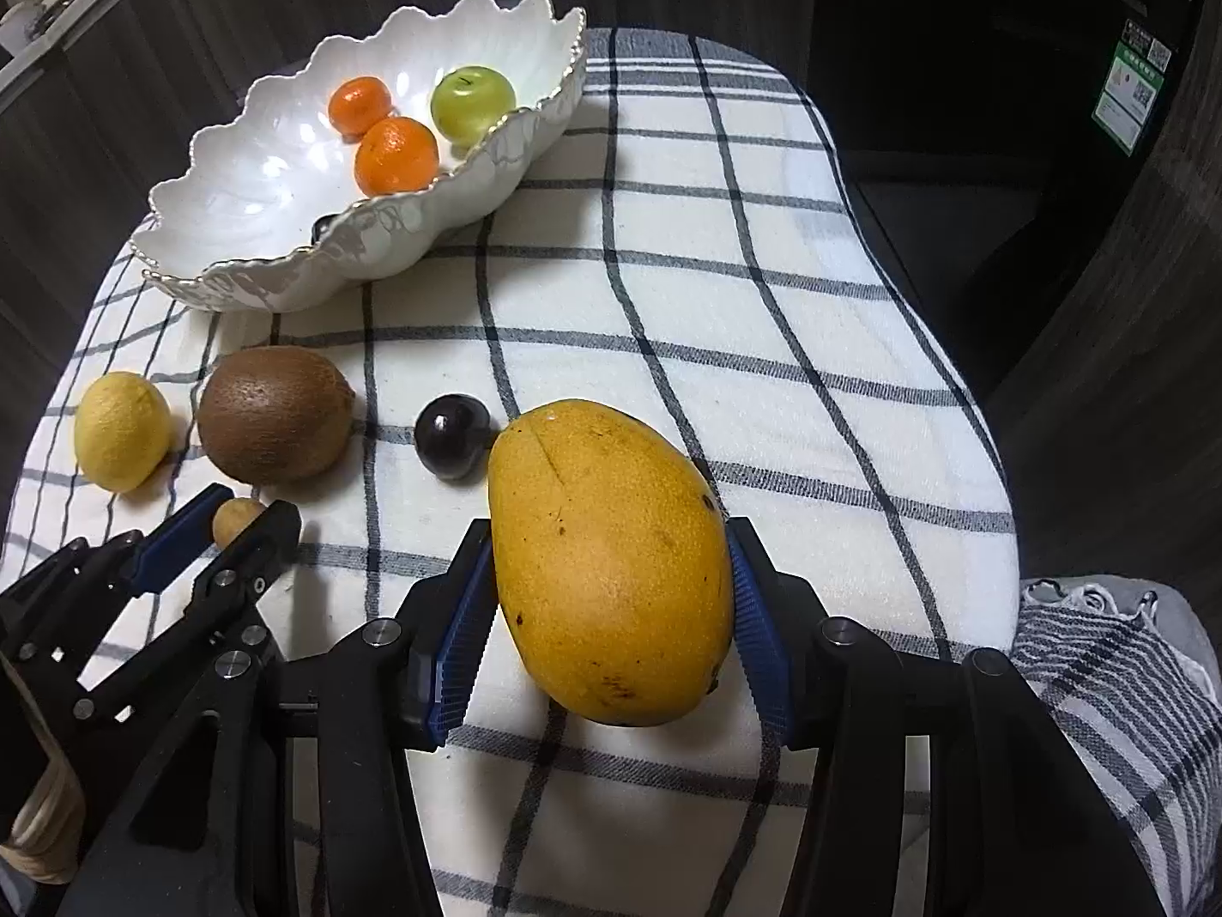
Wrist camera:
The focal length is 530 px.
Side to side, the width of the mango is about 4.6 cm.
The camera is separated from the kiwi near [275, 415] by 15.1 cm.
Between the white scalloped bowl and the mango, the nearer to the camera turns out to be the mango.
